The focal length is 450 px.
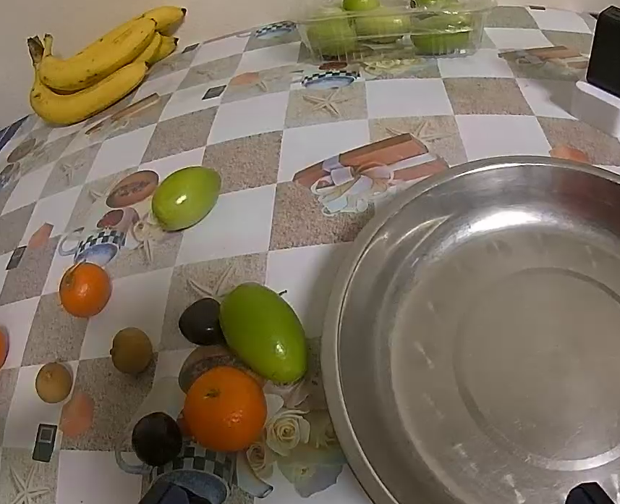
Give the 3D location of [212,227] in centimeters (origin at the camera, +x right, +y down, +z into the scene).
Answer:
(-6.7, -1.9, 30.3)

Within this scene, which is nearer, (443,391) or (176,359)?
(443,391)

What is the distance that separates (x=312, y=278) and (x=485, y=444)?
133 mm

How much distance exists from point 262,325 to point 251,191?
0.134 metres

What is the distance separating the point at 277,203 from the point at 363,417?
168 millimetres

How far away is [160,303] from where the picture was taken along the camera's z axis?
273mm

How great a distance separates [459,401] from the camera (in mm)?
192

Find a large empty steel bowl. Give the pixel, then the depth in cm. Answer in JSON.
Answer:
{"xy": [550, 368], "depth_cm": 19.1}

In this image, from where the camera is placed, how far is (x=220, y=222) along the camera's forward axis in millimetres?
303

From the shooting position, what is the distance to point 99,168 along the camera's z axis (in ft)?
1.304

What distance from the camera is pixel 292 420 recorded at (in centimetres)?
20.6

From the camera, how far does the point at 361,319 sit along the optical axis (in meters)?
0.209

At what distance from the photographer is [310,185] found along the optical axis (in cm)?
30.5

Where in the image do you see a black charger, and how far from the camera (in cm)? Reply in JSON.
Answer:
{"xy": [618, 53], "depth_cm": 25.0}

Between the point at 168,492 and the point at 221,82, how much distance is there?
1.389 feet

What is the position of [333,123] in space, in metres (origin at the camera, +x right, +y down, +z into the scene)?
(0.016, -0.103, 0.343)

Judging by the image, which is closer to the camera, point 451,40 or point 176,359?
point 176,359

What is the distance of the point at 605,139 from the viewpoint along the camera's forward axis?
287mm

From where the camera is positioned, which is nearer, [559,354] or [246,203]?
[559,354]
